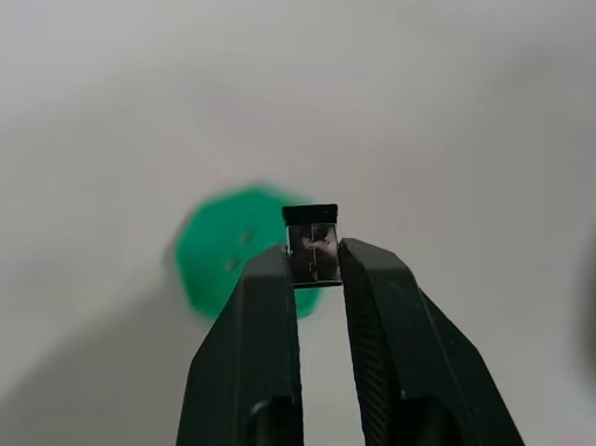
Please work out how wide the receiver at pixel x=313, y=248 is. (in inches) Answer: 0.4
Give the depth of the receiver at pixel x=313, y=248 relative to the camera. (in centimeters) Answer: 10.1
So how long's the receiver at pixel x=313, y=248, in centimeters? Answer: 1.9
